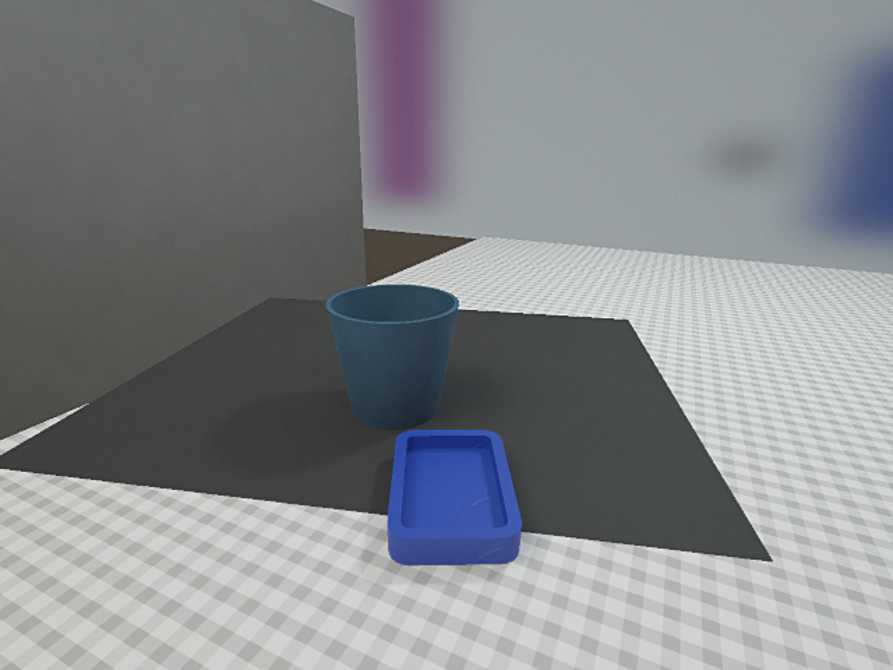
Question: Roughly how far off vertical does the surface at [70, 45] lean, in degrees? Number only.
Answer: 0

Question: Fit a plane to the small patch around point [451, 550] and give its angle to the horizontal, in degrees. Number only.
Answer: 90

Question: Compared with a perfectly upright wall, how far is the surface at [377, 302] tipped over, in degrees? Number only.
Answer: 10

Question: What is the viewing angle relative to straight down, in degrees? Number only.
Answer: 69

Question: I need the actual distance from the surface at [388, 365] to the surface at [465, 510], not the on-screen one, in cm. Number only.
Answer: 10

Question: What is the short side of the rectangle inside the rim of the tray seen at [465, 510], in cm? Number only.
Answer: 5

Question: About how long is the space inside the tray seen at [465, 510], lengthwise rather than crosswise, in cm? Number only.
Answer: 8

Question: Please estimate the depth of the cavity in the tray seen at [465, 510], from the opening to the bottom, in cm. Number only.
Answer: 1

